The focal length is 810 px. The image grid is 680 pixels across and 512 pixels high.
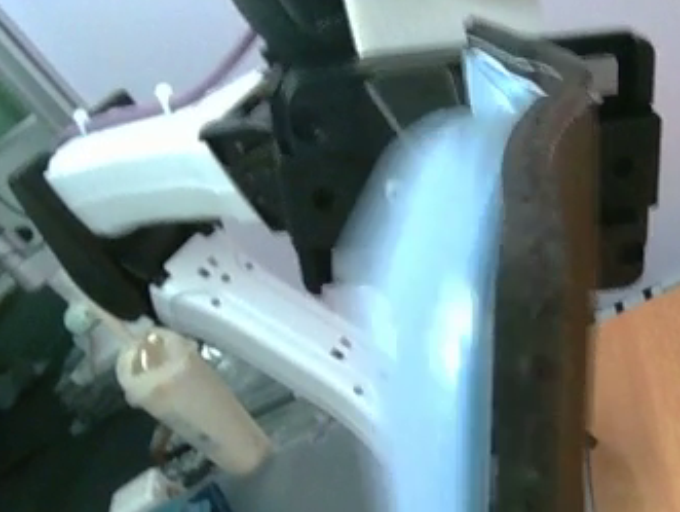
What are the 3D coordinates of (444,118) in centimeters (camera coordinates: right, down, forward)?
(2.5, -3.3, 19.4)

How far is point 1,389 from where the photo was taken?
533.6 cm

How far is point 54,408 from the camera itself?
472.9 cm

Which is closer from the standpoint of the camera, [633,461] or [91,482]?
[633,461]

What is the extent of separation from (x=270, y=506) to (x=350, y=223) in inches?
25.58

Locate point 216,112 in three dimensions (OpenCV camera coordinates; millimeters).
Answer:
(-57, -68, 403)

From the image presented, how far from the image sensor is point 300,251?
0.757 ft

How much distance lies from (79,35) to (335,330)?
39.3 centimetres

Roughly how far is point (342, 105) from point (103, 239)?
34.8cm

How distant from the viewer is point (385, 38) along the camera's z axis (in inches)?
8.20

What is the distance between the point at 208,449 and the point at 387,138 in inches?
28.61

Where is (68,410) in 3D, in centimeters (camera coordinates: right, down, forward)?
(-143.8, 83.3, 448.2)

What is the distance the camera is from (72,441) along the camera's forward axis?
4122 millimetres

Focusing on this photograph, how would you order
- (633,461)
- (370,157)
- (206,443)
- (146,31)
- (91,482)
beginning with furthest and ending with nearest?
1. (91,482)
2. (206,443)
3. (146,31)
4. (633,461)
5. (370,157)

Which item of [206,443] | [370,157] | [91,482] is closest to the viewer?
[370,157]

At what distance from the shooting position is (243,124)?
35.6 cm

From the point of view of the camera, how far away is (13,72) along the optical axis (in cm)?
75.7

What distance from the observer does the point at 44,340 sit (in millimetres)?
5609

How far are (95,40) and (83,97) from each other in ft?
0.189

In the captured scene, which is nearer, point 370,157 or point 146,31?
point 370,157

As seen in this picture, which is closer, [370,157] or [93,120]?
[370,157]

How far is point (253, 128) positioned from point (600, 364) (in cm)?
43.5

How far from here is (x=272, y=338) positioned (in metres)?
0.517
